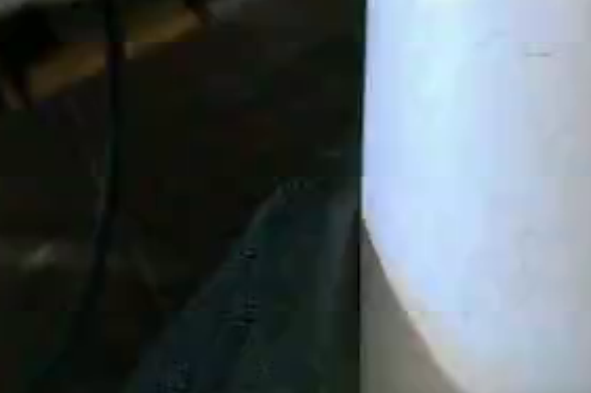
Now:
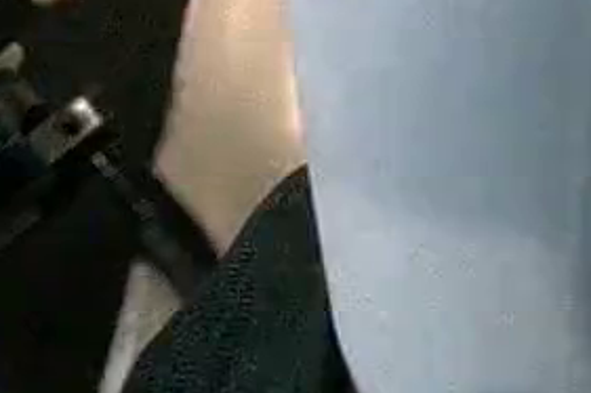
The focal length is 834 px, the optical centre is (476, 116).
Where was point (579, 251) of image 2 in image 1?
out of view
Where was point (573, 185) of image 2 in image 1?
out of view
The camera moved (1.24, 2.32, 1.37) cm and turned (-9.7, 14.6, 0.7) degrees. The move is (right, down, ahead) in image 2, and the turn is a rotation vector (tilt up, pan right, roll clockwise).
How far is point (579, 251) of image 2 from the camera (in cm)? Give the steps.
Match in image 1: out of view, so can't triangulate
Estimated depth ≈ 5.6 cm
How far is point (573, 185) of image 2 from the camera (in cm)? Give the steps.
Match in image 1: out of view, so can't triangulate
Estimated depth ≈ 5.3 cm
